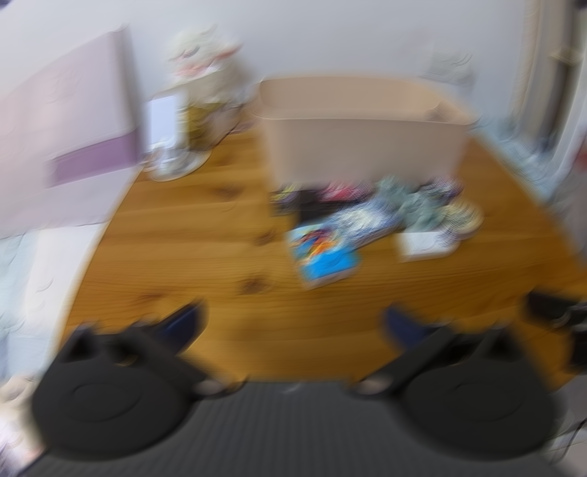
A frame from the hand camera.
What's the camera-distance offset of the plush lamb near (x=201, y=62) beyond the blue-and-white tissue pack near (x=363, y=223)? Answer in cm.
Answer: 17.9 centimeters
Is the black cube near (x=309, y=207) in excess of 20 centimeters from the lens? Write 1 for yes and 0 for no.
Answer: 1
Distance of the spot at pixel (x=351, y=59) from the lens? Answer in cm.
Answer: 57.8 centimeters
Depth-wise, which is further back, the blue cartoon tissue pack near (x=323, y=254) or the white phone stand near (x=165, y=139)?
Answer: The white phone stand
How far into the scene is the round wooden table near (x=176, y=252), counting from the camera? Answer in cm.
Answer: 30.5 centimeters
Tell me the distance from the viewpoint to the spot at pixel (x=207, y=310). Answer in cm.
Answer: 25.3 centimeters
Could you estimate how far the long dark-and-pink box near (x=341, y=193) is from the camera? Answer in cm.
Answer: 32.8 centimeters
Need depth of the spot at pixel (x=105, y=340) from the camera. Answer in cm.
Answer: 7.1 centimeters
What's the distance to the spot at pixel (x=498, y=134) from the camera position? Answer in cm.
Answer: 60.7 centimeters
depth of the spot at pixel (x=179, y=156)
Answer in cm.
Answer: 37.6 centimeters
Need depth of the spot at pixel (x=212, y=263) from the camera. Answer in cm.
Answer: 29.3 centimeters
